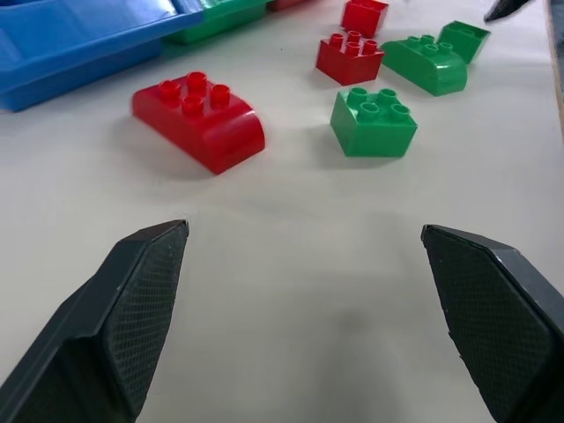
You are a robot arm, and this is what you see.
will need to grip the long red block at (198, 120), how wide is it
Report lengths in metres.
0.035 metres
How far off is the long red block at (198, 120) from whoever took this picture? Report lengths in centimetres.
14.4 centimetres
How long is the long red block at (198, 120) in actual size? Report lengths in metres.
0.052 metres
